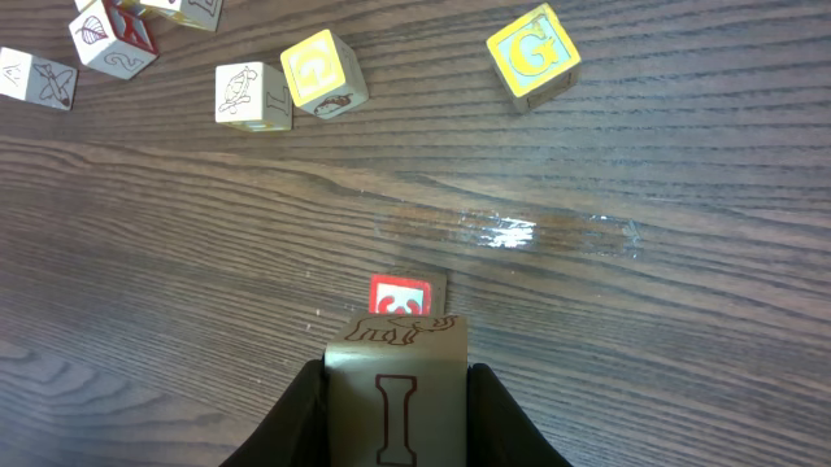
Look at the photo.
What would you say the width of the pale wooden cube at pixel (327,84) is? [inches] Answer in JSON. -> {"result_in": 1.4}
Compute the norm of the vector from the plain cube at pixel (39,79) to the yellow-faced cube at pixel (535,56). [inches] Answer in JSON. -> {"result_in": 12.5}
